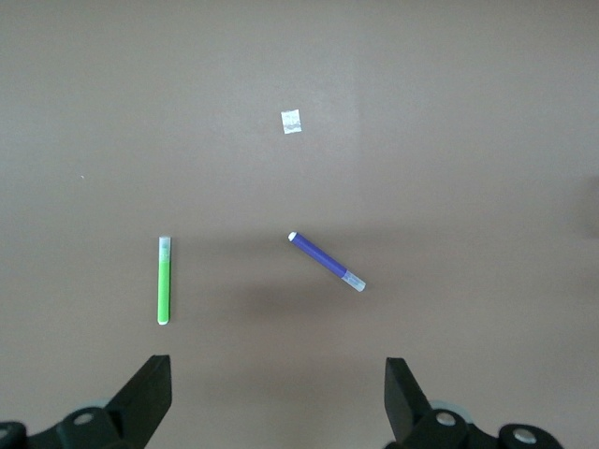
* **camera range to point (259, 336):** 21.4 inches
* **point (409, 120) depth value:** 19.5 inches
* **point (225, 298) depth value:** 21.1 inches
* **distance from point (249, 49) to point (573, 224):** 20.4 inches
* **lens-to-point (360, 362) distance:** 21.7 inches
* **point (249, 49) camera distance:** 18.9 inches
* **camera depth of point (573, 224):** 20.4 inches
